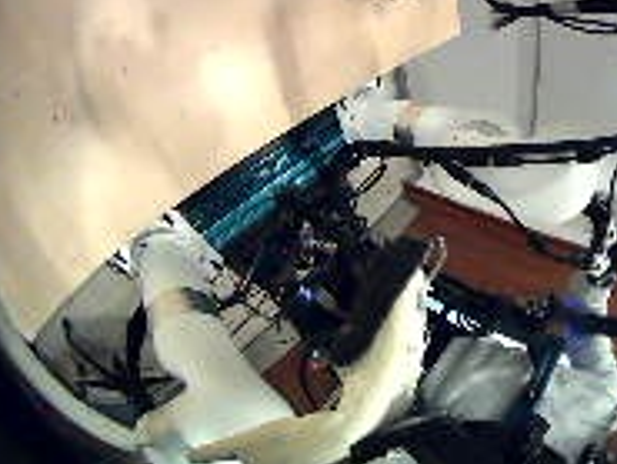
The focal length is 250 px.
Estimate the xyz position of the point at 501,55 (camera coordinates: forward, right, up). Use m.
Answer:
(0.668, 0.808, 0.707)

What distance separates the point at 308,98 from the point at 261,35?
122 mm

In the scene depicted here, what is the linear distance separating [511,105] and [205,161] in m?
1.260

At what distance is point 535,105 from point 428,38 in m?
0.798

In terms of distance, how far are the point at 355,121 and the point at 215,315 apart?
0.396 metres

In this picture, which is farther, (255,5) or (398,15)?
(398,15)

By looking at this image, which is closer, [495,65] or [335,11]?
[335,11]

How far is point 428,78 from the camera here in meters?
1.085

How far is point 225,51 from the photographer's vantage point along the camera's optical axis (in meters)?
0.269

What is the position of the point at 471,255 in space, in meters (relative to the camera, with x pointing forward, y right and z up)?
(1.463, 1.006, -0.223)

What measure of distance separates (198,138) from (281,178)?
183mm

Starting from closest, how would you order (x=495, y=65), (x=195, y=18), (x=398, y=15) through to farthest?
(x=195, y=18)
(x=398, y=15)
(x=495, y=65)

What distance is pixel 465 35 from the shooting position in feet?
2.392

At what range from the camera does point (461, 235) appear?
1541mm

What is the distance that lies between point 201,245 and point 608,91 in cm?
136.9

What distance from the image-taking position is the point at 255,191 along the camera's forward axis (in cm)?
46.1

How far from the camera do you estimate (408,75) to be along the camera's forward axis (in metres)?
1.174

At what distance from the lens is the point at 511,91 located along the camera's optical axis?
763 millimetres

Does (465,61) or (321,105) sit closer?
(321,105)

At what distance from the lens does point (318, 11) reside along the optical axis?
28.4 centimetres

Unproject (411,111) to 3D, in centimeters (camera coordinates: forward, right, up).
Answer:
(36.0, 16.6, 19.2)

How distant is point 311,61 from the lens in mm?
328

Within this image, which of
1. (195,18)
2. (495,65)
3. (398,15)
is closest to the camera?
(195,18)
